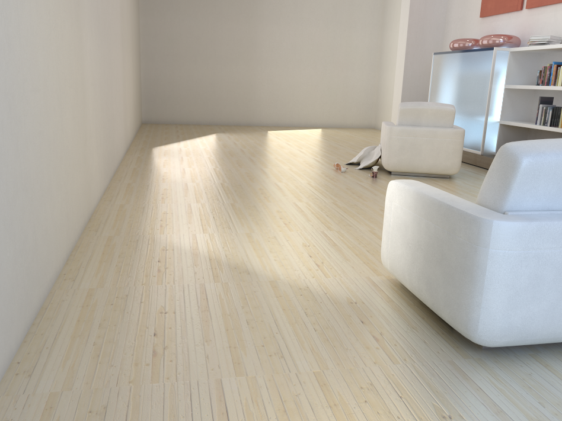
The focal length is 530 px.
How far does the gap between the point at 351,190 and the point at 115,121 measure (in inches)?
105

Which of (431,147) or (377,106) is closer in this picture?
(431,147)

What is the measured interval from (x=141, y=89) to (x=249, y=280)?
9.49 metres

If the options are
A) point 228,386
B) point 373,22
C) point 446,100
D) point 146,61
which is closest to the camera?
point 228,386

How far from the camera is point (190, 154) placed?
7.23 m

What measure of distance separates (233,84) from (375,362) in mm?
10390

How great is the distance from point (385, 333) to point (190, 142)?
6.70m

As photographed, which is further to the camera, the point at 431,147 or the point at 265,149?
the point at 265,149

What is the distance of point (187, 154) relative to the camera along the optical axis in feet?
23.7

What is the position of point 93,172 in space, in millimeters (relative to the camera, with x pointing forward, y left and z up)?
(4070, 1443, 293)

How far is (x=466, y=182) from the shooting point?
5933mm

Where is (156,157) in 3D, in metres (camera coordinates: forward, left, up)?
(6.80, 1.61, 0.68)

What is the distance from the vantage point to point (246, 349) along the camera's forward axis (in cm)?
207

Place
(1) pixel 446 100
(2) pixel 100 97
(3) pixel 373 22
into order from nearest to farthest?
1. (2) pixel 100 97
2. (1) pixel 446 100
3. (3) pixel 373 22

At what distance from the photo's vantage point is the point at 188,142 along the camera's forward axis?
333 inches

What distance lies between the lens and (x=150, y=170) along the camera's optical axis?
5891 mm

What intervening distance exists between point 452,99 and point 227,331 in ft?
21.6

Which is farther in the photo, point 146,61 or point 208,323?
point 146,61

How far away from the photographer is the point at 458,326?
2.10m

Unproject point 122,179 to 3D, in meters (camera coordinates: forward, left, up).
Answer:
(5.30, 1.59, 0.31)

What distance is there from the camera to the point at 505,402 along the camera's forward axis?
1.78m

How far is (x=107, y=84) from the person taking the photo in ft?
16.4

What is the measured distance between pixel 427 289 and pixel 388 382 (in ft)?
1.92
